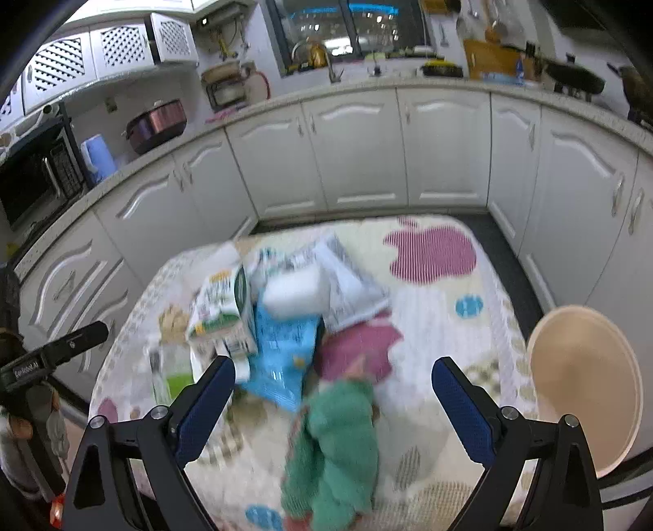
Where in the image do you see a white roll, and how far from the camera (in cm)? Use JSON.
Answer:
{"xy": [294, 294], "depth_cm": 22.4}

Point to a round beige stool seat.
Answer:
[584,388]

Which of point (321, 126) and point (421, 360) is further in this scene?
point (321, 126)

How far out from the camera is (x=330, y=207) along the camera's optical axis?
1.393 meters

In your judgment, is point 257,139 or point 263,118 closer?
point 263,118

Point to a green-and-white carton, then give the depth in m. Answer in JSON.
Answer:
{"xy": [223, 306], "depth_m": 0.186}

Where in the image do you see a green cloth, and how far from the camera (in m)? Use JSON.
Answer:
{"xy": [339, 441], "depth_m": 0.143}

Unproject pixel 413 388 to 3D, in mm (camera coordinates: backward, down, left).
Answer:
(-193, 84, -72)

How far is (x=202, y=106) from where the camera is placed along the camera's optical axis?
126.2 centimetres

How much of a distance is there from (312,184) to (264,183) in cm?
28.4

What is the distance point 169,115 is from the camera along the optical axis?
0.782 metres

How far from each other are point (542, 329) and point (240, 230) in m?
1.408

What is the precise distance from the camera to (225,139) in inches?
44.33

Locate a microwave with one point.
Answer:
(37, 176)

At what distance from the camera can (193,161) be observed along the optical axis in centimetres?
92.5

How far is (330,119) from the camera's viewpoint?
1018 millimetres

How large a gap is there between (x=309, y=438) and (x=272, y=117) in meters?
1.352

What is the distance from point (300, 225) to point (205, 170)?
2.142 ft

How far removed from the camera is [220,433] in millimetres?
193

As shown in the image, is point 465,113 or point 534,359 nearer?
point 534,359

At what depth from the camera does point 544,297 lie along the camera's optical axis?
639 millimetres

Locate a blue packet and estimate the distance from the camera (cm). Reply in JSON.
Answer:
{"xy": [282, 347], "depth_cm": 20.5}

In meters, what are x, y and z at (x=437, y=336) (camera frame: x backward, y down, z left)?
(-0.222, 0.045, -0.104)
